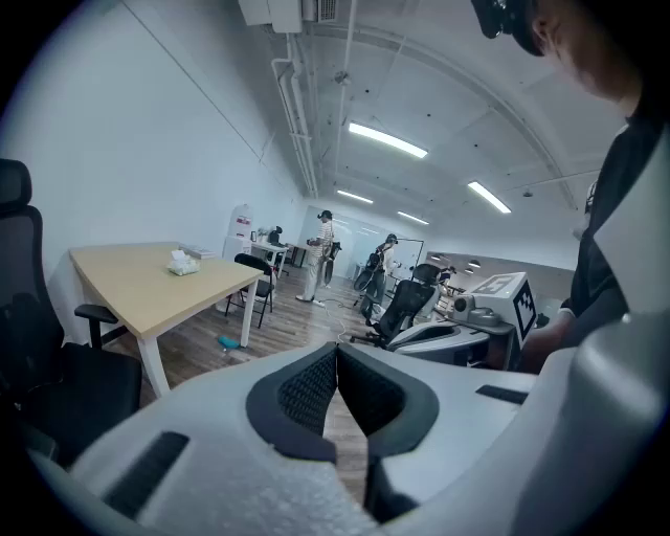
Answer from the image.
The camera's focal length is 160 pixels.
depth at the spot at pixel (196, 214) ... 1.4 m
depth at the spot at pixel (423, 275) ... 1.5 m
depth at the spot at pixel (345, 195) ... 5.2 m
